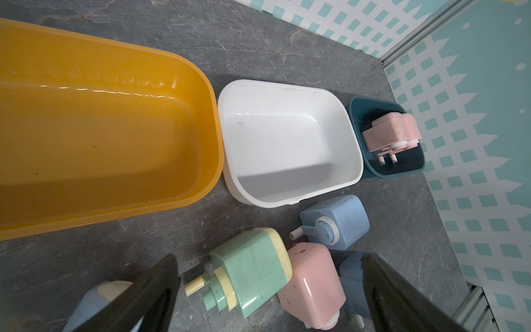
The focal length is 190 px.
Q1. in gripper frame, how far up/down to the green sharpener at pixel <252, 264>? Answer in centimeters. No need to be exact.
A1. down: 7

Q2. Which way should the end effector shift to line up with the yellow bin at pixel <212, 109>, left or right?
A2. left

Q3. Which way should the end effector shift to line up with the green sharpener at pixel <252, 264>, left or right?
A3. left

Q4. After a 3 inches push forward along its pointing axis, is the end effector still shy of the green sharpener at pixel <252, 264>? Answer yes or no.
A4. no

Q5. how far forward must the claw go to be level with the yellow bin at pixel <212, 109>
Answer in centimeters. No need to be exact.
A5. 15

